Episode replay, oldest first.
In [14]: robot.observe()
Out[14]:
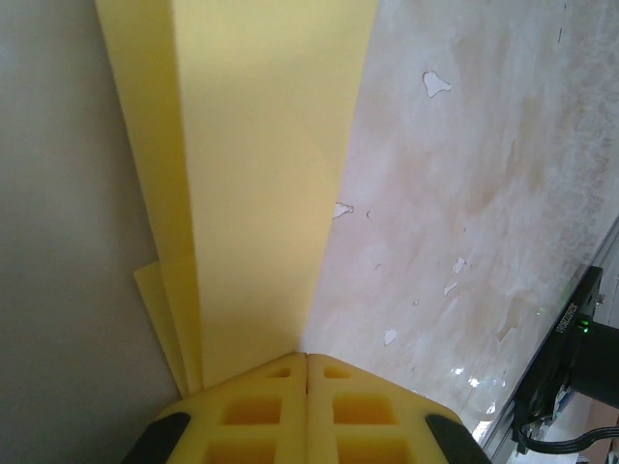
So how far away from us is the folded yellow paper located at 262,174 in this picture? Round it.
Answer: About 6 centimeters.
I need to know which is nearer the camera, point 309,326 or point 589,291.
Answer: Point 309,326.
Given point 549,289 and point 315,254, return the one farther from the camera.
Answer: Point 549,289.
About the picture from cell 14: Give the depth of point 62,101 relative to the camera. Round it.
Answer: About 5 centimeters.
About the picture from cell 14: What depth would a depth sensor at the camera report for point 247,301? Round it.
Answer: About 7 centimeters.
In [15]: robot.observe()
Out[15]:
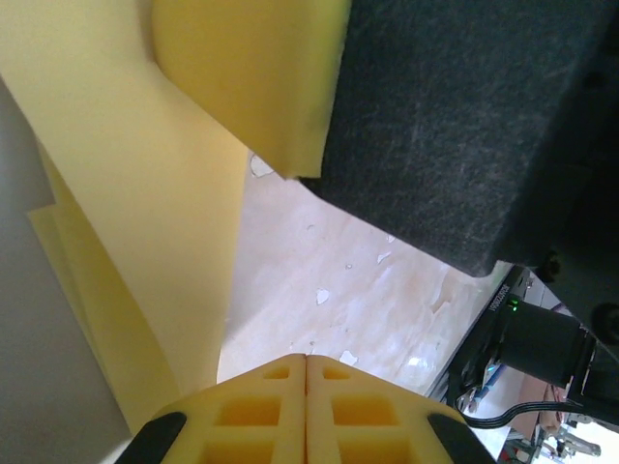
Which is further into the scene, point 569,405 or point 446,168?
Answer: Point 569,405.
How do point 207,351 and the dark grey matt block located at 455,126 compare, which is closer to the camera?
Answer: The dark grey matt block located at 455,126.
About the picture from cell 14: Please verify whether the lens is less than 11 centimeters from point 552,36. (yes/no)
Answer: No.
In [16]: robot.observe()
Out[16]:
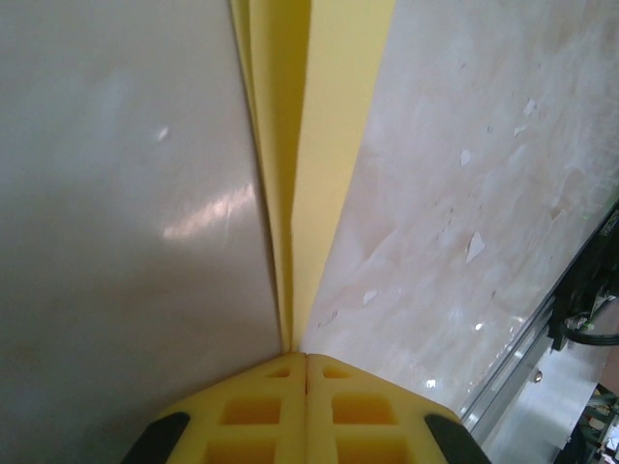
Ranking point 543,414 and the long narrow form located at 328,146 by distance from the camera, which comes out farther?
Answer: Point 543,414.
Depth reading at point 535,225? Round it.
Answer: About 19 centimeters.
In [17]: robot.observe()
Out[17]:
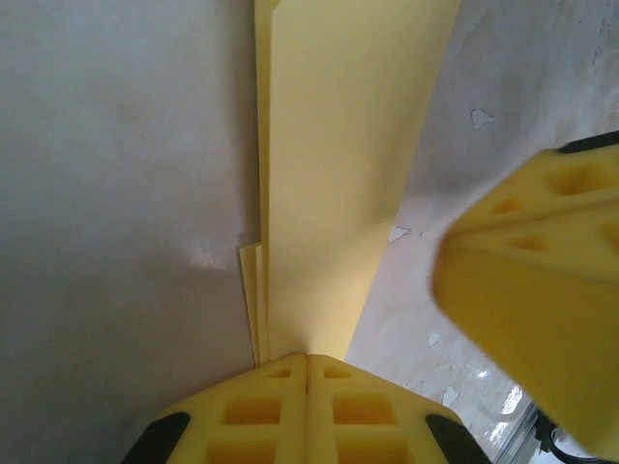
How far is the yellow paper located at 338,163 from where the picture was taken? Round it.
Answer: About 8 centimeters.
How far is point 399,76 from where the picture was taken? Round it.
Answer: About 9 centimeters.
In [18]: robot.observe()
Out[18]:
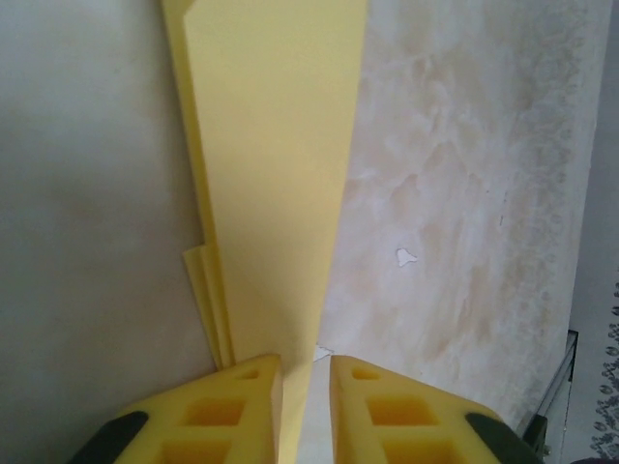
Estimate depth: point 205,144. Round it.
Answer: About 7 centimeters.
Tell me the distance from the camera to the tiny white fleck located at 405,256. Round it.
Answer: About 14 centimeters.
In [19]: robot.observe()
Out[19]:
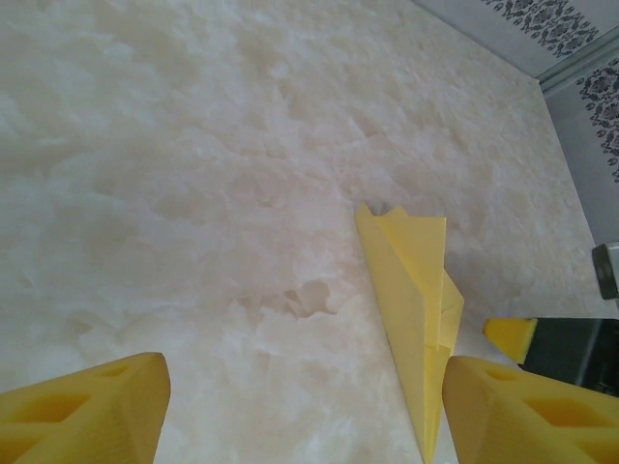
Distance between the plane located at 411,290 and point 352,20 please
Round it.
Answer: About 32 centimeters.
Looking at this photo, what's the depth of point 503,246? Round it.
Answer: About 46 centimeters.
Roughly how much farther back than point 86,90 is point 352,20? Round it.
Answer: About 20 centimeters.
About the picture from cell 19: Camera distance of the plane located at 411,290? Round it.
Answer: About 29 centimeters.
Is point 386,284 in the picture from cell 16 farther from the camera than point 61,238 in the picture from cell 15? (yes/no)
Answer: Yes.
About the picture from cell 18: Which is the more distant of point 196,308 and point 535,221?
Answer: Point 535,221.
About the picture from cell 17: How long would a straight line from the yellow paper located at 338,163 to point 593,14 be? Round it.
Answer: About 17 centimeters.
